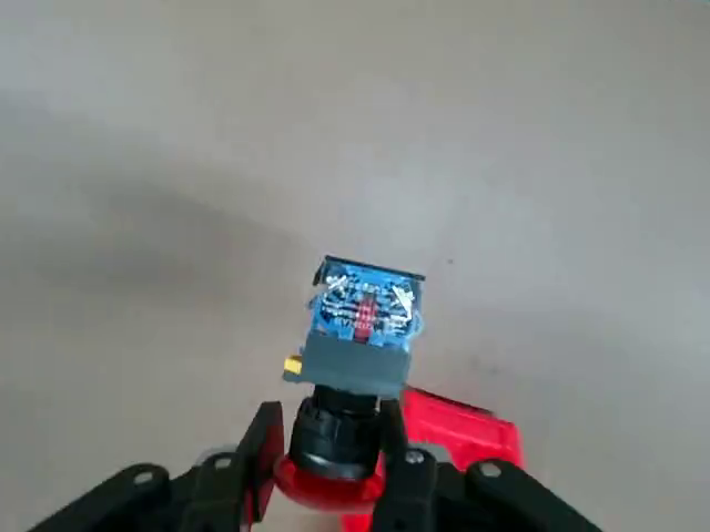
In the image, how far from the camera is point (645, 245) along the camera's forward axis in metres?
0.400

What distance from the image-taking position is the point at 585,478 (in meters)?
0.438

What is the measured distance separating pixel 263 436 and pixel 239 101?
0.277 meters

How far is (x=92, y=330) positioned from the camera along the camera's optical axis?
1.121 feet

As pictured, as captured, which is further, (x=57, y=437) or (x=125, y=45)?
(x=57, y=437)

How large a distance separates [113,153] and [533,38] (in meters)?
0.345

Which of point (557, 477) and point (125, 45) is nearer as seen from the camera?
point (125, 45)

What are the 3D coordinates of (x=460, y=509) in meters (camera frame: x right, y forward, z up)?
(0.024, 0.096, -0.055)

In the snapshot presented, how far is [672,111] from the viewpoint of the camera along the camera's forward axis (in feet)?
1.245

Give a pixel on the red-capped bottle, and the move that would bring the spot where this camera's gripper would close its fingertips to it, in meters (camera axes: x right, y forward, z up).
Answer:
(346, 427), offset (0.006, -0.029, 0.007)

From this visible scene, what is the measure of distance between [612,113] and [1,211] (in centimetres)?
49.9

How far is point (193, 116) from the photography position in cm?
32.4

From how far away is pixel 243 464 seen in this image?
0.107m

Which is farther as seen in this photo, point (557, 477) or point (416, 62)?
point (557, 477)

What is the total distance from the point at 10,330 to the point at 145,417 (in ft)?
0.405

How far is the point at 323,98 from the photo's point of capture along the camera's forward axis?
0.335 m

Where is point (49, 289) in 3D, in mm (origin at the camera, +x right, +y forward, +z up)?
(-239, 331, -17)

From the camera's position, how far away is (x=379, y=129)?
346 millimetres
